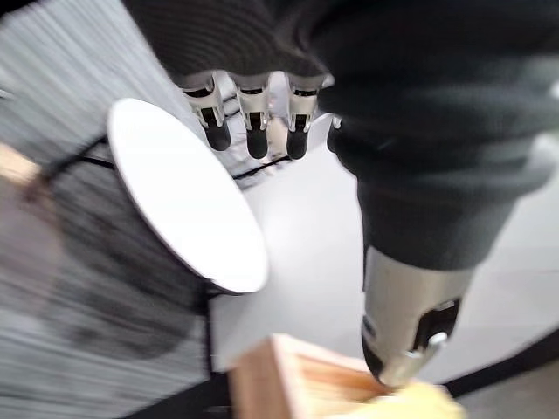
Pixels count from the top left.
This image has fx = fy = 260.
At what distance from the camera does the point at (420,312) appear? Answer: About 8.8cm
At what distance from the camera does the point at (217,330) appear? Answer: About 91.7cm
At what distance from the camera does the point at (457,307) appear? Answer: About 9.2cm
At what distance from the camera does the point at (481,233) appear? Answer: About 6.0cm
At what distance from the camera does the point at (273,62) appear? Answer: About 8.2cm
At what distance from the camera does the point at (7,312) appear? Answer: About 54.9cm
